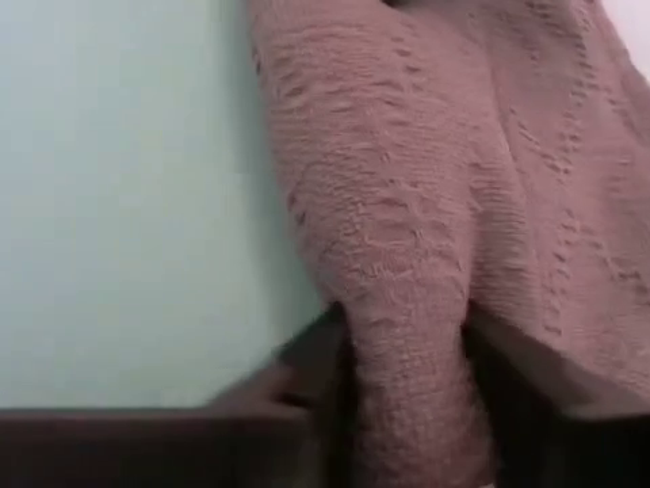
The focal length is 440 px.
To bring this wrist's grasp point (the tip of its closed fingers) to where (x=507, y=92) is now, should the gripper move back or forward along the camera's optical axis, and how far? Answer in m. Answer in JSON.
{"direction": "forward", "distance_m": 0.039}

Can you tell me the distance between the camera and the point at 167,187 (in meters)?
0.113

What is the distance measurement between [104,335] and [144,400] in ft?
0.052

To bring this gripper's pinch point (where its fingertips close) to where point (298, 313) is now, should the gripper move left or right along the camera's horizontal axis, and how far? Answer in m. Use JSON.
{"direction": "left", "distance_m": 0.025}

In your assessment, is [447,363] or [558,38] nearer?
[447,363]

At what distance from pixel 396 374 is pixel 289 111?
63mm

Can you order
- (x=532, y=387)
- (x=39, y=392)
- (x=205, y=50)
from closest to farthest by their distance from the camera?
1. (x=532, y=387)
2. (x=39, y=392)
3. (x=205, y=50)

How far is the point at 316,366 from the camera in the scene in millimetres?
71

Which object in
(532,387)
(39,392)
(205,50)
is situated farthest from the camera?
(205,50)

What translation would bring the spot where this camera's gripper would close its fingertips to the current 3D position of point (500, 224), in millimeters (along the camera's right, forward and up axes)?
(28, 8, 24)

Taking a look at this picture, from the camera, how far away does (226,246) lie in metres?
0.111

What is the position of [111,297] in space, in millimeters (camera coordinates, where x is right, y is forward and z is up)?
(-46, 99, -12)

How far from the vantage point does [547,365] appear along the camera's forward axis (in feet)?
0.225

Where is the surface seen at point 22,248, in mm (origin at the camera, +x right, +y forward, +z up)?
(-65, 99, -1)

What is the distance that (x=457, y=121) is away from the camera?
0.118m

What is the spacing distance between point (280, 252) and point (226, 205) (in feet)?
0.060

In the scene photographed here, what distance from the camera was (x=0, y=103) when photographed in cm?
11.0

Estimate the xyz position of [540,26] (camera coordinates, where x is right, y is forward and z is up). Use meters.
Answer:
(0.077, 0.151, 0.078)

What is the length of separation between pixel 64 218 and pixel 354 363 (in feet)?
0.239

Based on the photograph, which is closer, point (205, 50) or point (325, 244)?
point (325, 244)

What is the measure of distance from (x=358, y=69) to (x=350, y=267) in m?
0.050

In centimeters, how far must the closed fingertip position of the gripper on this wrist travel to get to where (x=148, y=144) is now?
7.8

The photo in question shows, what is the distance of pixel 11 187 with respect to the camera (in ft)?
0.339

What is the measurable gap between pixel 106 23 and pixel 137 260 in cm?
7.1

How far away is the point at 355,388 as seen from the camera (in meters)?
0.084

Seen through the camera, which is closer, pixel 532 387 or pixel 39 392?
pixel 532 387

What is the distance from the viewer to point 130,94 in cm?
12.0
